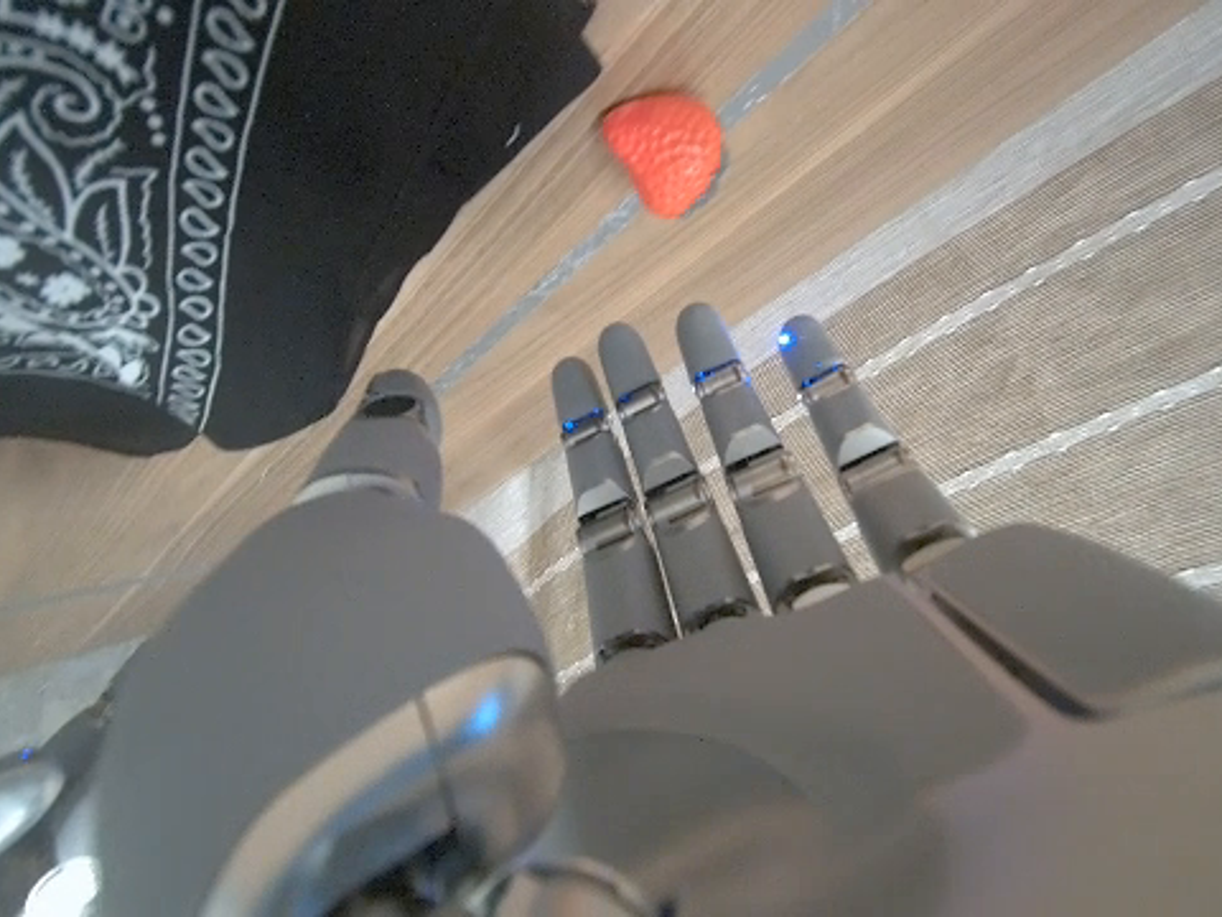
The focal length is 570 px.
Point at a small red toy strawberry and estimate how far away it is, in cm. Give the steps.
Pixel: (663, 154)
Edges: (626, 173), (717, 117)
Span in the image = sqrt((717 - 626)**2 + (173 - 117)**2) = 107 px
Real span ~ 4.1 cm
Depth = focal length * real span / span in the image = 570 * 4.1 / 107 = 21.8 cm
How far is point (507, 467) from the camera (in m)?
0.67
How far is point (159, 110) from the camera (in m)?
0.14
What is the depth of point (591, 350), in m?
0.45
